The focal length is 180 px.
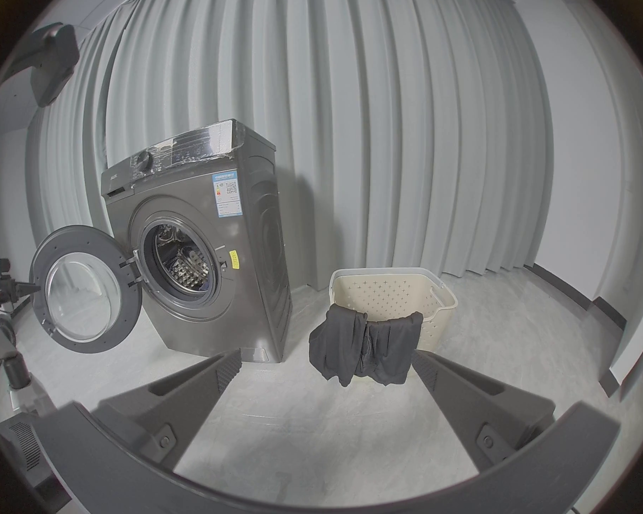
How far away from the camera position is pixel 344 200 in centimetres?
100.2

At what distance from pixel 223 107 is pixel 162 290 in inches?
37.71

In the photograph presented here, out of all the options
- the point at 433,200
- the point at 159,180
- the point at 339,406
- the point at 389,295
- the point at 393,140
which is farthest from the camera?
the point at 433,200

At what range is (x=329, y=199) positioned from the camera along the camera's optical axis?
3.299 ft

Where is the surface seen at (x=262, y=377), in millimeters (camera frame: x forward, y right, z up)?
(624, -233, -473)

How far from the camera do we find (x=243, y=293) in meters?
0.530

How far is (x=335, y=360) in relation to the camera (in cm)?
46.2

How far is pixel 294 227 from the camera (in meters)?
1.050

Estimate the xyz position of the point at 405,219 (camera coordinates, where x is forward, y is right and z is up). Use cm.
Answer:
(103.5, 50.2, 22.5)

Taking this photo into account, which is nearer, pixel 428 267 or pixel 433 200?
pixel 433 200

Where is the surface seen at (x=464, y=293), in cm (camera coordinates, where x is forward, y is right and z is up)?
(102.4, 95.4, -24.5)

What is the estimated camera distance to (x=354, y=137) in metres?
0.825

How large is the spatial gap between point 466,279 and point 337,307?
1.271 metres

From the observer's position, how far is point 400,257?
3.706 ft

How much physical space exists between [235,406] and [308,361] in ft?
1.096

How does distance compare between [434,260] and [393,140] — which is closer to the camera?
[393,140]

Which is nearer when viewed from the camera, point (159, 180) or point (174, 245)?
point (159, 180)

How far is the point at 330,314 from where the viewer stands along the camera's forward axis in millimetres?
462

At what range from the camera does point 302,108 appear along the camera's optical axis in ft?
2.522

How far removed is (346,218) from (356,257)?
23.9cm

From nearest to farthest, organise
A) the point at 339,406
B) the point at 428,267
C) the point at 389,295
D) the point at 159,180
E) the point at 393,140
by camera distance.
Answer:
the point at 159,180 < the point at 339,406 < the point at 389,295 < the point at 393,140 < the point at 428,267

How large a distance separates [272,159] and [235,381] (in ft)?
2.937

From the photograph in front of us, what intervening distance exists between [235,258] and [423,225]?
1036mm
